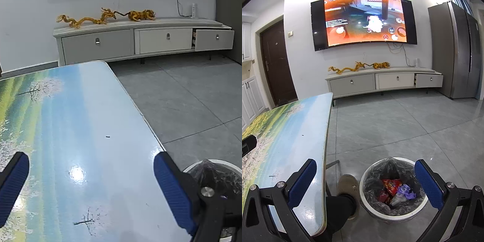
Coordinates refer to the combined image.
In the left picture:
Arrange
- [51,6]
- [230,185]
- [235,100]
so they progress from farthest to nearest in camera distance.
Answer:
1. [51,6]
2. [235,100]
3. [230,185]

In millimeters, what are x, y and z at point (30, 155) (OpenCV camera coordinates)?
(-140, 58, 269)

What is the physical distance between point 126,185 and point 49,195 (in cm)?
9.8

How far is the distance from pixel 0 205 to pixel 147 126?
27.5 cm

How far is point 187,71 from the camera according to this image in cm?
157.0

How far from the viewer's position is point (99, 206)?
0.209 metres

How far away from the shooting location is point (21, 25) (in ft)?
4.329

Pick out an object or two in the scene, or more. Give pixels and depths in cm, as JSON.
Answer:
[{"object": "landscape-printed table", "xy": [39, 129], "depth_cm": 32.0}]

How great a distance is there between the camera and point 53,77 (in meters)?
0.489

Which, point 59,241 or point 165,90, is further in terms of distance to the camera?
point 165,90

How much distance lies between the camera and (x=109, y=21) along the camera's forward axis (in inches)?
57.17

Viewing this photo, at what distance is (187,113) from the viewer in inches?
43.18

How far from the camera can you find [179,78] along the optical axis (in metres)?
1.477

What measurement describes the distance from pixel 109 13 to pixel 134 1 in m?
0.299

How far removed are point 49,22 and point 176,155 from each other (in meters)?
1.427

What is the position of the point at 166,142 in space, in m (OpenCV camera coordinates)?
(0.229, 0.110, 0.920)

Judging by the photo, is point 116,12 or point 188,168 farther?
point 116,12

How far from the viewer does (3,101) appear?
1.307ft
